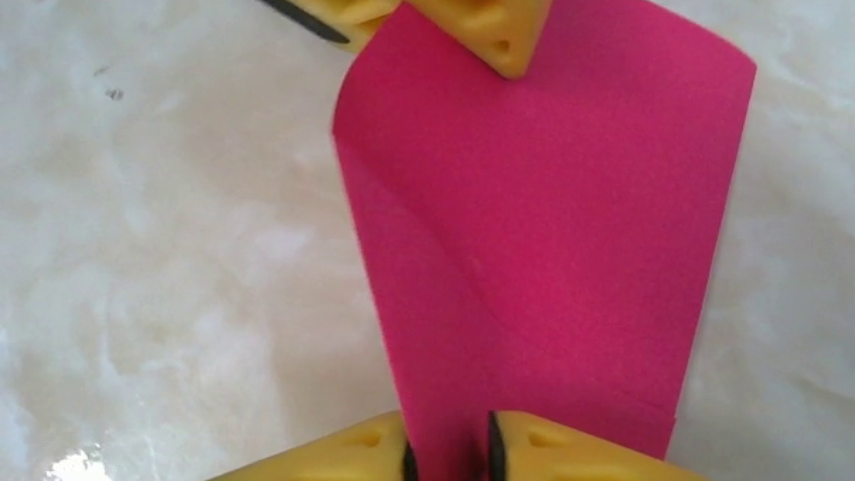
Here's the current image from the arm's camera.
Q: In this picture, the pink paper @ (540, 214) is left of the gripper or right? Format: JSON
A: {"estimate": "right"}
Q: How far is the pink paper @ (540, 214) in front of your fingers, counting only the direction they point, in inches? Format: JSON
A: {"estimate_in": 2.0}
